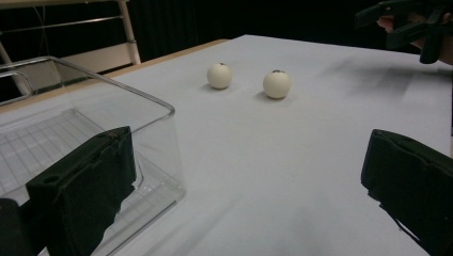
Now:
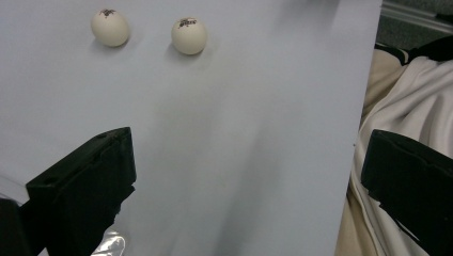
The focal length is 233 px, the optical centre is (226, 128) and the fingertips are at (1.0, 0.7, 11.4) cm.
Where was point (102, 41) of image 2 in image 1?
[210, 82]
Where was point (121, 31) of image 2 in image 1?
[227, 76]
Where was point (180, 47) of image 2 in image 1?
[267, 90]
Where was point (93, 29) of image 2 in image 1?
[208, 73]
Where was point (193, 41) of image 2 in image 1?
[280, 85]
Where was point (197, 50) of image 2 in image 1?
[281, 95]
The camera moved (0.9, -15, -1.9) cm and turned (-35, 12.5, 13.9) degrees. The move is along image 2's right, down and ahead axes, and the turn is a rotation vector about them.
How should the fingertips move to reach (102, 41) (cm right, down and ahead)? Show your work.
Match in image 1: (210, 82)
Lens distortion: small
With the camera's turn undone = (210, 82) rotated by (35, -12.5, -13.9) degrees = (98, -106)
Shift in y = -106 - 41 = -147 px
Pixels from centre = -106 - 128 = -234 px
Depth = (focal length * move down - pixels from centre * move ahead) / shift = (233 * (-15) - (-234) * (-1.9)) / (-147) = (-3495 - 444.6) / (-147) = -3939.6 / (-147) = 26.8 cm
Right of the camera ~ -14.5 cm
Down from the camera ~ -10.2 cm
From the fingertips = (right, down, depth) - fingertips = (-14.5, -10.2, 26.8) - (1.0, 0.7, 11.4) = (-15.5, -10.9, 15.4) cm
Would the fingertips close on that exact spot? no
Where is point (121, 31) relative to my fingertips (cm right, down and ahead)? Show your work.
Match in image 1: (227, 76)
Lens distortion: small
With the camera's turn undone = (227, 76) rotated by (35, -12.5, -13.9) degrees = (120, -122)
Shift in y = -122 - 31 = -153 px
Pixels from centre = -122 - 128 = -250 px
Depth = (focal length * move down - pixels from centre * move ahead) / shift = (233 * (-15) - (-250) * (-1.9)) / (-153) = (-3495 - 475) / (-153) = -3970 / (-153) = 25.9 cm
Right of the camera ~ -11.9 cm
Down from the camera ~ -10.9 cm
From the fingertips = (right, down, depth) - fingertips = (-11.9, -10.9, 25.9) - (1.0, 0.7, 11.4) = (-12.9, -11.6, 14.5) cm
Would the fingertips close on that exact spot? no
